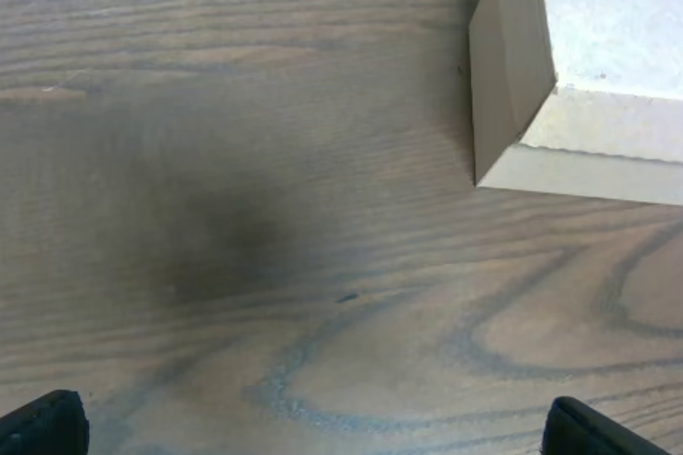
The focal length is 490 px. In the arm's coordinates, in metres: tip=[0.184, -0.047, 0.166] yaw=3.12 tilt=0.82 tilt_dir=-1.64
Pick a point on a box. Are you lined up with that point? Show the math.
Box: pixel (632, 62)
Spot straight below the gripper: (291, 428)
Offset right in the image ≈ 0.148 m
Offset up in the image ≈ 0.155 m
Image right, in the arm's axes = (cos(yaw), sin(yaw)) = (cos(3.12), sin(3.12)) = (-1.000, 0.022)
Image up, in the arm's axes = (-sin(yaw), cos(yaw)) = (-0.022, -1.000)
Move = offset right × image right + offset up × image up = 0.148 × (-1.000, 0.022) + 0.155 × (-0.022, -1.000) = (-0.151, -0.152) m
Goal = tip + move = (0.184, -0.047) + (-0.151, -0.152) = (0.033, -0.199) m
Length of the move = √((-0.151)² + (-0.152)²) = 0.214 m
Lined up (within 0.02 m)? 0.214 ≥ 0.02, so no
